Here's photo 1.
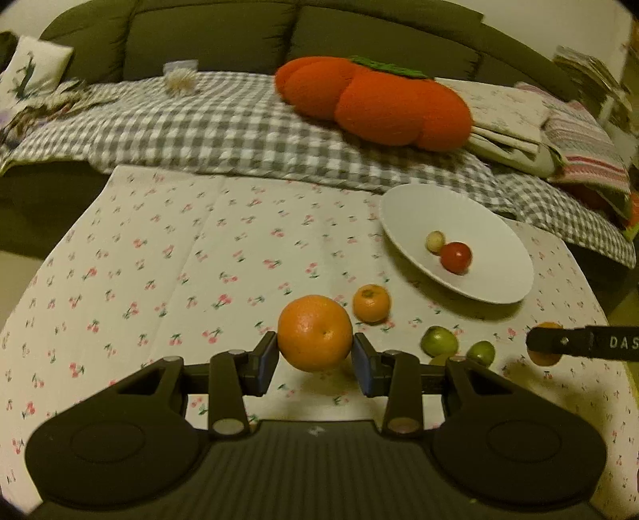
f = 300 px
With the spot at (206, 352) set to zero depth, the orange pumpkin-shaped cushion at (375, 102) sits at 140 mm.
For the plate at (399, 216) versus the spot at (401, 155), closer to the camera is the plate at (399, 216).
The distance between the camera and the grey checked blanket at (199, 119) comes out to 391 mm.
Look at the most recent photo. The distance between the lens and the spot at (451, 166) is 451 mm.
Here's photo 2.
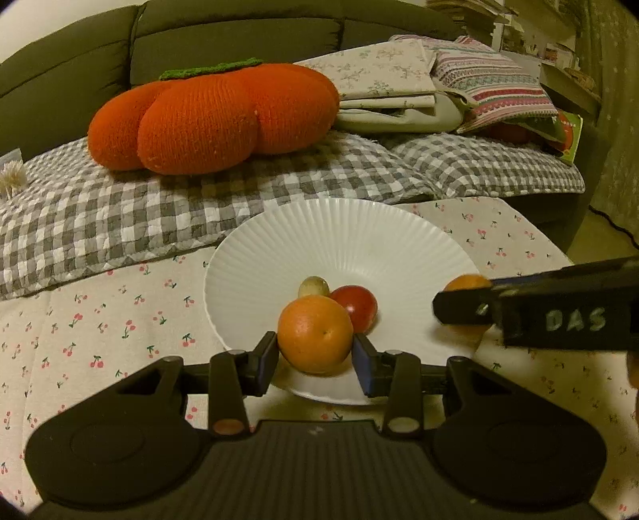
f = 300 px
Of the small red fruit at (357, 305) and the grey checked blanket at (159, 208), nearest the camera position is the small red fruit.
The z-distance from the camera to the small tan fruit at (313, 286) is 224 mm.
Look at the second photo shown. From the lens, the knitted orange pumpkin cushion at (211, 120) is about 250 mm away.
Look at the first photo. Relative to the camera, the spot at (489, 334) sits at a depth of 272 mm.
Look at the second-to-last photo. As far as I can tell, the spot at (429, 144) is 411 mm from the camera.
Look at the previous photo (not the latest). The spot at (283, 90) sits 449 mm from the camera.
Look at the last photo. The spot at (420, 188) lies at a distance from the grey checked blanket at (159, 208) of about 297 mm.
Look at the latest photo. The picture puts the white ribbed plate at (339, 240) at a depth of 281 mm.
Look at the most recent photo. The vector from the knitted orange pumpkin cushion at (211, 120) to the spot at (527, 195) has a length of 553 mm.
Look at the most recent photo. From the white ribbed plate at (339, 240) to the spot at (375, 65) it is 447 mm.
